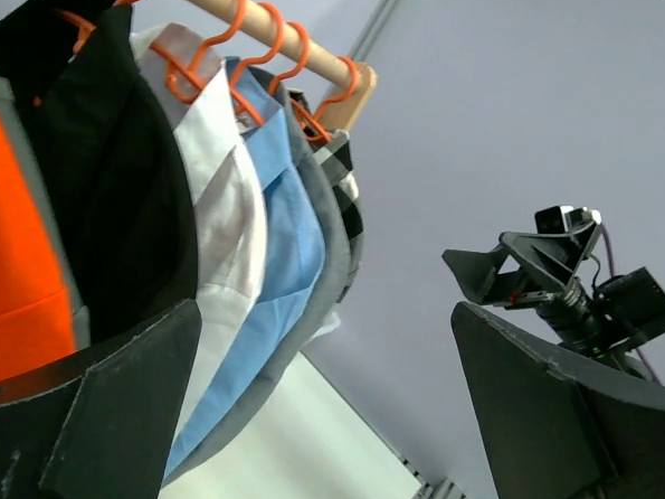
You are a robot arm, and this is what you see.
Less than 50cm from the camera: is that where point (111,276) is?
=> Yes.
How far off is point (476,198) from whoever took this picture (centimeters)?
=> 86.8cm.
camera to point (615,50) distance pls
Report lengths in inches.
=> 29.2in.
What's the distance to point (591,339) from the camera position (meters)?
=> 0.474m.
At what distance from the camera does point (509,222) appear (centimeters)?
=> 83.9cm.
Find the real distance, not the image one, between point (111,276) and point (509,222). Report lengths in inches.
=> 29.1in.
